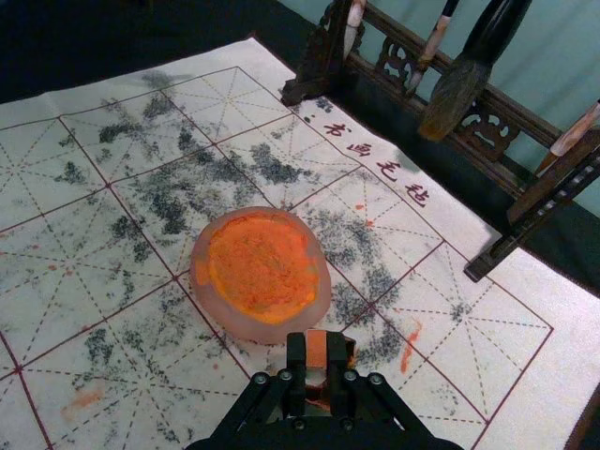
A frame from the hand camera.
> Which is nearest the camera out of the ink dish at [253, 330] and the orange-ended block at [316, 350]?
orange-ended block
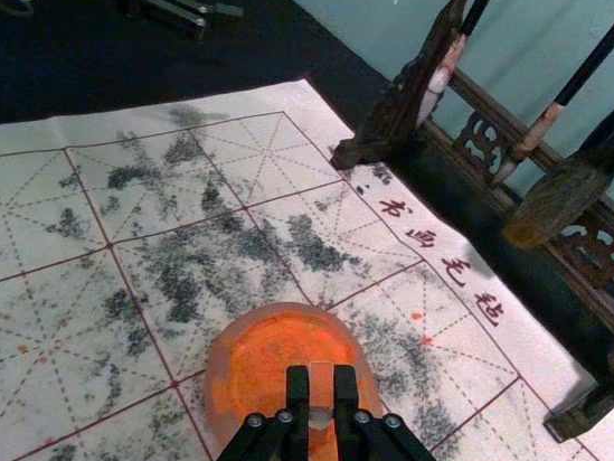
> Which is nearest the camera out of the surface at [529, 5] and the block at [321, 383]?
block at [321, 383]
